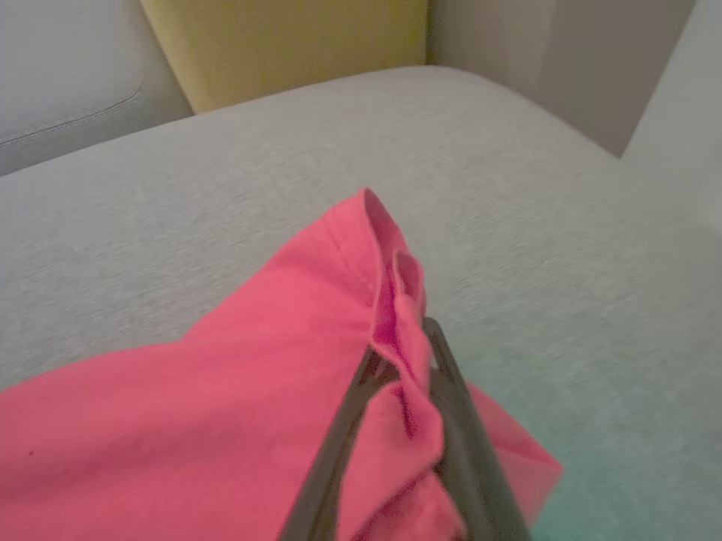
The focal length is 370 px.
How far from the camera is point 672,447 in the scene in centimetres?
12.0

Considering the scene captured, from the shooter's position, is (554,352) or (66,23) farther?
(66,23)

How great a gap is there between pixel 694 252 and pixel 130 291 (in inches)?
11.51

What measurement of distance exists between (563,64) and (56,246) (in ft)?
1.529

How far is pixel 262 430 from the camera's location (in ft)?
0.408

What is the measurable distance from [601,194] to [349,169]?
0.158m

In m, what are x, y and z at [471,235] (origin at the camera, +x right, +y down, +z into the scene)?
(0.061, -0.019, 0.202)

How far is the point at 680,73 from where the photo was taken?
1.464ft

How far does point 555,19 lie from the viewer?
13.71 inches

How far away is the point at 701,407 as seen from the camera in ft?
0.417

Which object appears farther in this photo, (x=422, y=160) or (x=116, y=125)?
(x=116, y=125)

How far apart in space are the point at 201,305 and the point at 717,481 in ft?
0.738

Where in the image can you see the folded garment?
[222,390]

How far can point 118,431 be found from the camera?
12.9cm

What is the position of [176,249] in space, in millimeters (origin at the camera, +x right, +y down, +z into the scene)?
(-99, -11, 213)

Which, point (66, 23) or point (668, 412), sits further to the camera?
point (66, 23)

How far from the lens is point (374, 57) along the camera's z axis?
475mm

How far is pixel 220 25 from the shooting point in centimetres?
39.8
